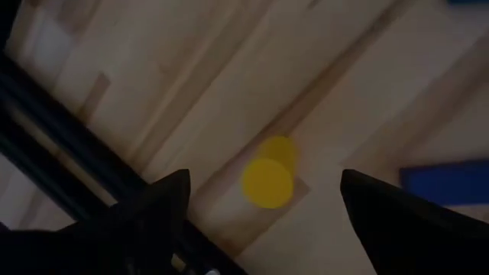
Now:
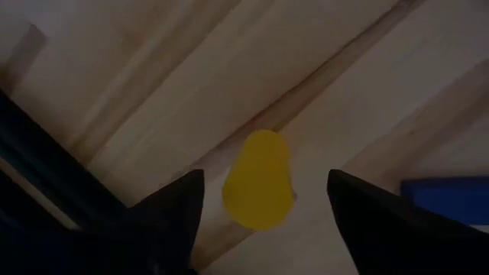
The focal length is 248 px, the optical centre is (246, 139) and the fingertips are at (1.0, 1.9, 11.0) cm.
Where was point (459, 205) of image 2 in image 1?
[452, 188]
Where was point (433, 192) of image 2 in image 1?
[427, 177]
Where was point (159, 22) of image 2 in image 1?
[188, 59]
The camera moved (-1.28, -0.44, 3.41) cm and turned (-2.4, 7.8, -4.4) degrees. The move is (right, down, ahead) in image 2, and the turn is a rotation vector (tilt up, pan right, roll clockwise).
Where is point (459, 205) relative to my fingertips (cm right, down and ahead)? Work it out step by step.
Same point in image 1: (452, 188)
Lens distortion: small
With the camera's turn undone = (452, 188) rotated by (2.4, -7.8, 4.4) degrees = (396, 186)
Parallax in x = 396 - 459 = -63 px
Pixels from centre = 396 - 246 = 150 px
Depth = (focal length * move right - pixels from centre * move ahead) / parallax = (248 * (-1.28) - 150 * 3.41) / (-63) = (-317.44 - 511.5) / (-63) = -828.94 / (-63) = 13.2 cm
Right of the camera ≈ 11.5 cm
Down from the camera ≈ 3.6 cm
Offset = (right, down, depth) - fingertips = (11.5, 3.6, 13.2) - (1.0, 1.9, 11.0) = (10.5, 1.7, 2.2) cm
If I closed now, would that point be between the fingertips? no
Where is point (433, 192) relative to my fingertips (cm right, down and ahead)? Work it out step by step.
Same point in image 1: (427, 177)
Lens distortion: small
With the camera's turn undone = (427, 177) rotated by (2.4, -7.8, 4.4) degrees = (376, 175)
Parallax in x = 376 - 433 = -57 px
Pixels from centre = 376 - 246 = 130 px
Depth = (focal length * move right - pixels from centre * move ahead) / parallax = (248 * (-1.28) - 130 * 3.41) / (-57) = (-317.44 - 443.3) / (-57) = -760.74 / (-57) = 13.3 cm
Right of the camera ≈ 10.2 cm
Down from the camera ≈ 2.8 cm
Offset = (right, down, depth) - fingertips = (10.2, 2.8, 13.3) - (1.0, 1.9, 11.0) = (9.2, 0.9, 2.3) cm
If I closed now, would that point be between the fingertips? no
